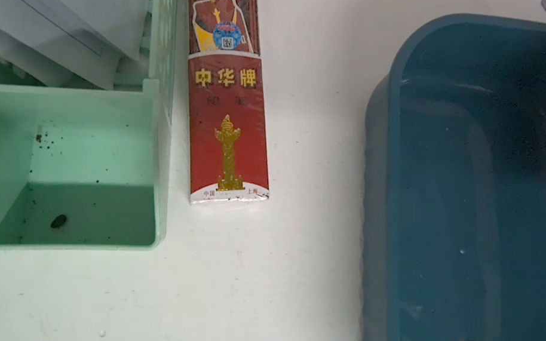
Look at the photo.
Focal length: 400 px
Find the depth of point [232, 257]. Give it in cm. 25.5
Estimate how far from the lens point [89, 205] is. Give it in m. 0.239
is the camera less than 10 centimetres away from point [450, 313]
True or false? False.
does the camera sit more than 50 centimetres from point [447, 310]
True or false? False.
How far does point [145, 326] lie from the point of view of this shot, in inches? 9.5
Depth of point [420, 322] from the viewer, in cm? 26.7
